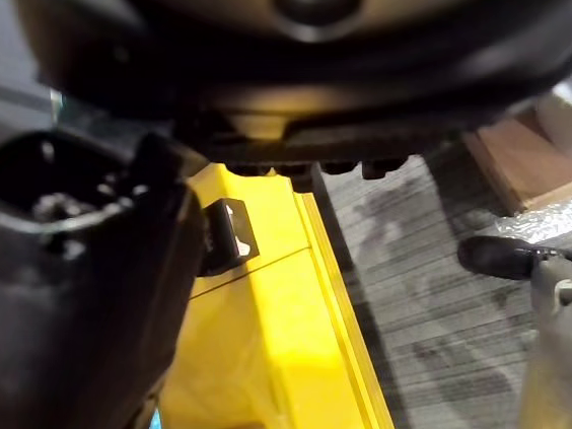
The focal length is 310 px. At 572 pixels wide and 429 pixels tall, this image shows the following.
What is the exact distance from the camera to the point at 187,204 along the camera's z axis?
62 mm

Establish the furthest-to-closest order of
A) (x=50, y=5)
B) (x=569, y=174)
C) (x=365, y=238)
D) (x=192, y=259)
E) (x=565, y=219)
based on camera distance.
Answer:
(x=365, y=238) > (x=565, y=219) > (x=569, y=174) > (x=192, y=259) > (x=50, y=5)

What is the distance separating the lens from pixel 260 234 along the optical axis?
54.7 centimetres

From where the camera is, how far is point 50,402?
0.04m

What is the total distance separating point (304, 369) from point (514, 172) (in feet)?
1.32

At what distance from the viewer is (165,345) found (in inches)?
2.46

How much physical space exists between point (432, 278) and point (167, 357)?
63.3 cm

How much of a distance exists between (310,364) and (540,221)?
45.7cm

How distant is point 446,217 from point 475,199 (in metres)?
0.06

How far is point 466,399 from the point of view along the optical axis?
1.830 feet

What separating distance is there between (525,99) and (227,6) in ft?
0.18

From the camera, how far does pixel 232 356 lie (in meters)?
0.56

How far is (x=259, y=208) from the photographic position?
55.4 centimetres

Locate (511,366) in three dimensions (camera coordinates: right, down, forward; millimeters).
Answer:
(396, 267, 527)

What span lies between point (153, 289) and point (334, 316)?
44.4cm

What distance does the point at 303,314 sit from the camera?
1.590 ft

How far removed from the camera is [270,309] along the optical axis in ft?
1.71

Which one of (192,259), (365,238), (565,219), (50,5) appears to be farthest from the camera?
(365,238)

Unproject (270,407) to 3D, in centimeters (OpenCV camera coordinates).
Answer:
(-2.7, 32.6, 50.4)

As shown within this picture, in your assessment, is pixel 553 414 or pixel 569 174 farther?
pixel 569 174

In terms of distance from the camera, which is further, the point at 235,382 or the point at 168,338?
the point at 235,382

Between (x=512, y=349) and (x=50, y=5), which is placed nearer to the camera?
(x=50, y=5)

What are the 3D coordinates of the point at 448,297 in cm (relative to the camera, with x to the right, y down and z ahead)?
(31.3, 16.1, 58.7)
